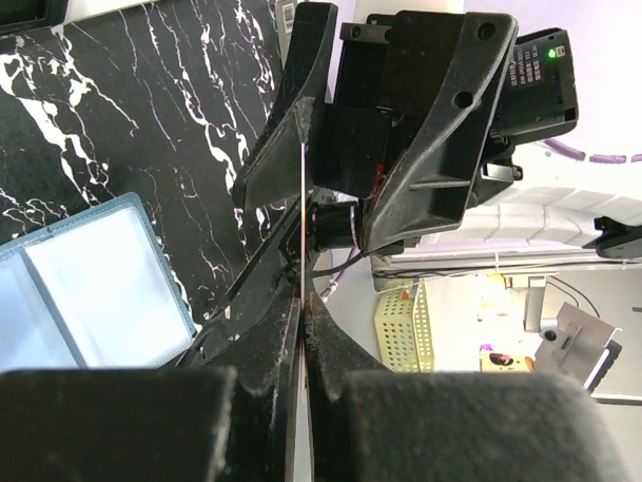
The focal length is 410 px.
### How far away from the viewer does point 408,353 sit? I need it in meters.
0.849 m

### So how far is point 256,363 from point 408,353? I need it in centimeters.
81.8 cm

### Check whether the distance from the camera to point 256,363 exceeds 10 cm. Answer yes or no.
No

